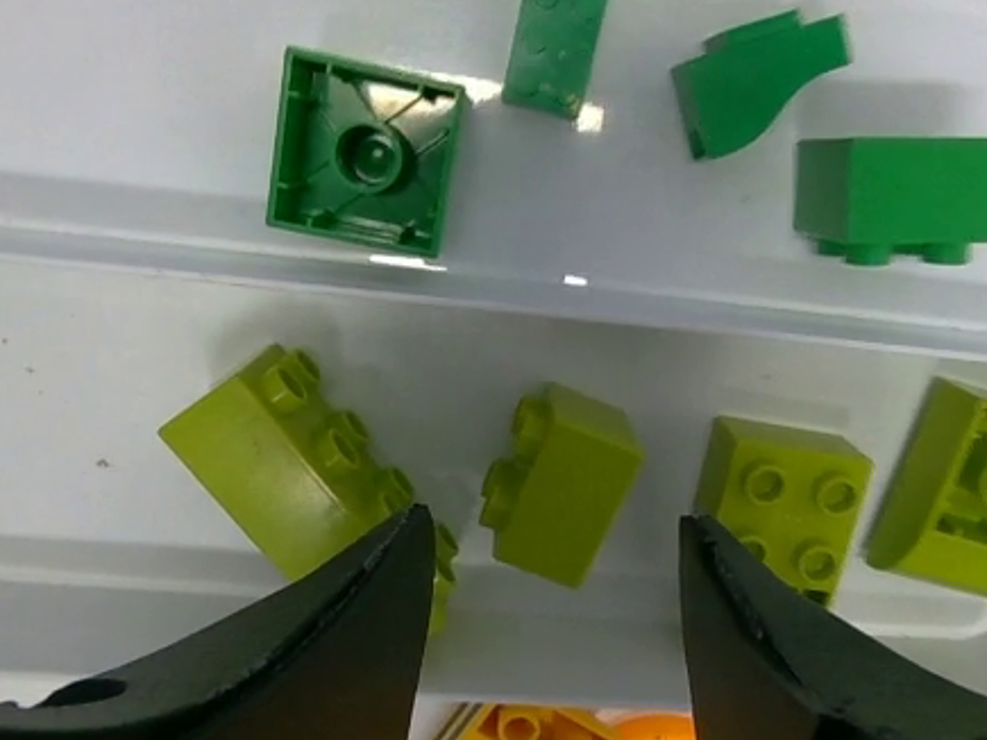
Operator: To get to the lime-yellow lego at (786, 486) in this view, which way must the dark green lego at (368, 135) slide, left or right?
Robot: Right
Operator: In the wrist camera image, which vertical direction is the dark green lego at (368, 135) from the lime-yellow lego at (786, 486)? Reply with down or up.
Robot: Up
